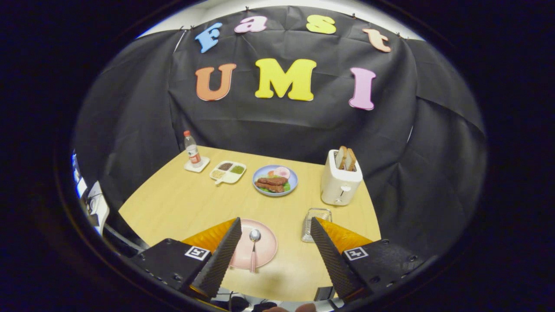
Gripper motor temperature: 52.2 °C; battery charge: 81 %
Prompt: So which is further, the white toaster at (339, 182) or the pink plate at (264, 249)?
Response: white toaster

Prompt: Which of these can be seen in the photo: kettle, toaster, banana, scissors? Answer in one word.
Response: Toaster

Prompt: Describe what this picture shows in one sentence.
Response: A fisheye view shows two gripper fingers reaching over a light wooden table set with plates of food, a bottle and a toaster, with colourful letters on a black cloth behind.

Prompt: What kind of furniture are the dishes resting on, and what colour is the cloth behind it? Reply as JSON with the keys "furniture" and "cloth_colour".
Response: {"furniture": "table", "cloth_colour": "black"}

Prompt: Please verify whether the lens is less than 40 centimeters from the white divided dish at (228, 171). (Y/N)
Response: N

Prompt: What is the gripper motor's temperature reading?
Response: The gripper motor temperature is 52.2 °C.

